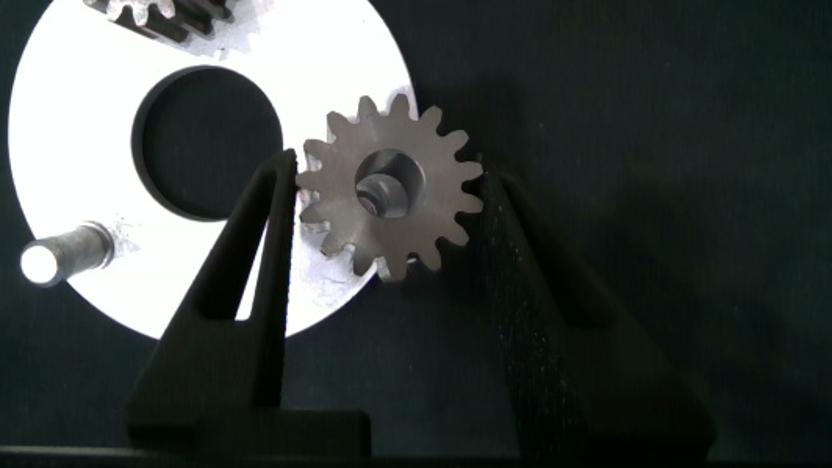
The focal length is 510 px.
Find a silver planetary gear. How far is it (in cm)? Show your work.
Pixel: (388, 176)
Opposite edges: (386, 275), (393, 100)
Span in pixels = sqrt((393 - 386)^2 + (275 - 100)^2) = 175 px
True span: about 4.3 cm
Distance from the camera = focal length * true span / span in pixels = 510 * 4.3 / 175 = 12.5 cm
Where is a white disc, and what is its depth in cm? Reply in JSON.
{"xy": [307, 43], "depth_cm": 15.7}
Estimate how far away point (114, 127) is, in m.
0.164
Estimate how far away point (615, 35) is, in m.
0.160
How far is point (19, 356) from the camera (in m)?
0.183
